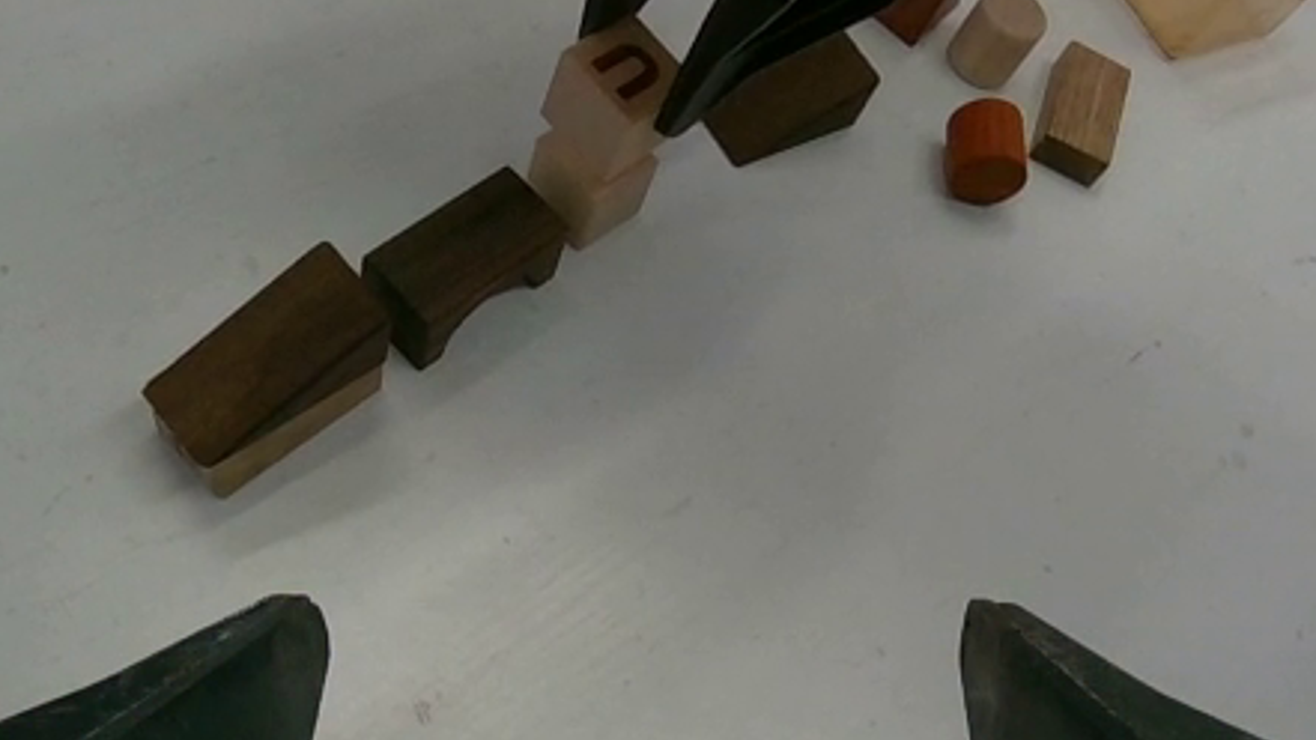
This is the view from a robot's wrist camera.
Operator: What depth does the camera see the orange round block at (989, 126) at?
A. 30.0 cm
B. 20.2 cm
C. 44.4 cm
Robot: C. 44.4 cm
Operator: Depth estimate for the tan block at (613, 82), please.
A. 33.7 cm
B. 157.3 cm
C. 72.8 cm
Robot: A. 33.7 cm
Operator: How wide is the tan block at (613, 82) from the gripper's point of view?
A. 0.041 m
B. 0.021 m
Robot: A. 0.041 m
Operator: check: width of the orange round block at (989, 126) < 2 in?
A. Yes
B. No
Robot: A. Yes
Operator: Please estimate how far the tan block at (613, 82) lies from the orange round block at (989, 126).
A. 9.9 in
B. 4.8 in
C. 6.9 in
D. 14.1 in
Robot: C. 6.9 in
